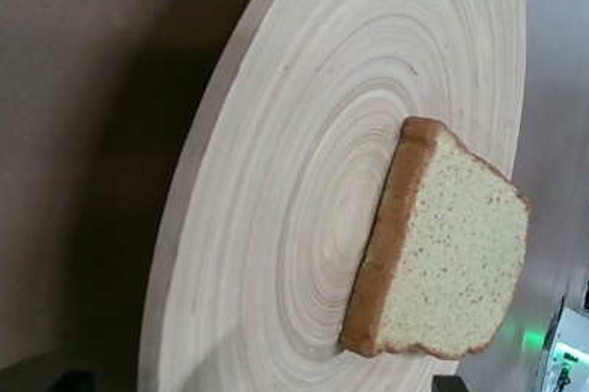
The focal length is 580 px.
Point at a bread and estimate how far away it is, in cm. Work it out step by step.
Position in the image: (448, 251)
Endpoints: (413, 352), (475, 155)
Size in pixels = sqrt((475 - 413)^2 + (352 - 155)^2) = 207 px
Actual size: about 10.6 cm
Depth = focal length * actual size / size in pixels = 580 * 10.6 / 207 = 29.7 cm
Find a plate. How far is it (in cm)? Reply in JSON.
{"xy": [299, 99], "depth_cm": 19.3}
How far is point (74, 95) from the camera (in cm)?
14.6
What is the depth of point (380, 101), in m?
0.258
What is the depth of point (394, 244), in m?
0.274
